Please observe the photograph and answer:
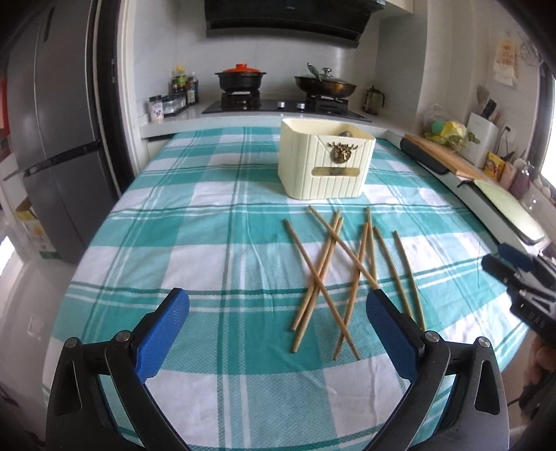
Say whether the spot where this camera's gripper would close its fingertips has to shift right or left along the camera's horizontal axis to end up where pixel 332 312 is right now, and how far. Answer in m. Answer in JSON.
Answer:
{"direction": "right", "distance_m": 0.063}

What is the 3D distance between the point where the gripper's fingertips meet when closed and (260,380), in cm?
11.0

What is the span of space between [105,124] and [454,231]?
114.1 cm

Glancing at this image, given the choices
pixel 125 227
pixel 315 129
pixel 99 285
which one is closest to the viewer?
pixel 99 285

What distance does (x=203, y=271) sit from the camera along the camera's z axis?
0.257 m

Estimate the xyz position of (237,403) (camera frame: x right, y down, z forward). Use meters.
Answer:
(-0.035, 0.154, 0.142)

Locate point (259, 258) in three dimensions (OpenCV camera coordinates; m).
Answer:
(-0.022, 0.038, 0.281)

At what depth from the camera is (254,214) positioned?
352mm

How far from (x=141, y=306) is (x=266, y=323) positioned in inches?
5.90

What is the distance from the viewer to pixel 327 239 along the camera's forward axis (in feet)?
1.011

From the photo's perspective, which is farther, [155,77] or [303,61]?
[303,61]

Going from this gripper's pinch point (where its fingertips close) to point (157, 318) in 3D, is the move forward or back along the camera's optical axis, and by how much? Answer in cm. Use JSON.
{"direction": "back", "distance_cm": 5.1}

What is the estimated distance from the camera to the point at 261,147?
1.948ft

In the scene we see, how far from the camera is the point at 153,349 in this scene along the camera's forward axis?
0.220ft

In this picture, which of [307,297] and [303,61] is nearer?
[307,297]

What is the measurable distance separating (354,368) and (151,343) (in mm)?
187

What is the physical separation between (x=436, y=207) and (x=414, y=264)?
0.816 ft

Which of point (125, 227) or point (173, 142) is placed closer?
point (125, 227)

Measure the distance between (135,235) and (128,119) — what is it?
58.9cm

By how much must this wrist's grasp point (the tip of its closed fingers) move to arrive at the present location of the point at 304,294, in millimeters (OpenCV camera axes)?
(33, 41, 111)

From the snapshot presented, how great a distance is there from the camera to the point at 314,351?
187 mm

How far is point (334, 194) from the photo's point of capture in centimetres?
39.6

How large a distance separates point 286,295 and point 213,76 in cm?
132.2

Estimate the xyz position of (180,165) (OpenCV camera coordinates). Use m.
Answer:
(-0.246, -0.165, 0.496)

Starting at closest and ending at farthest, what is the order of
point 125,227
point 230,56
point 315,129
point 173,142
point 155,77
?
point 125,227 < point 315,129 < point 173,142 < point 155,77 < point 230,56

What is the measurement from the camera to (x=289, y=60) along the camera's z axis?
100.3 centimetres

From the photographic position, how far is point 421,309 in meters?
0.215
